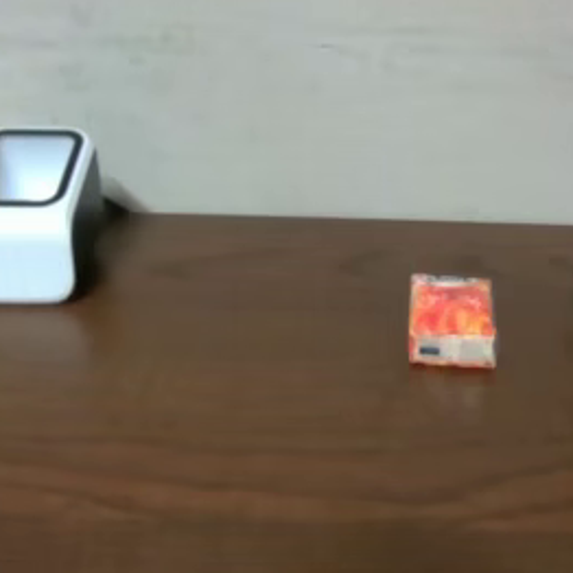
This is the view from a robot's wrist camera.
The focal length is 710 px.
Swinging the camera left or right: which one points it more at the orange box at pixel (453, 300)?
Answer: right
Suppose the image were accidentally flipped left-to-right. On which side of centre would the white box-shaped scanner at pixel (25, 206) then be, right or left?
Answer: right
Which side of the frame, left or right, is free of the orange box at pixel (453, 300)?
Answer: left
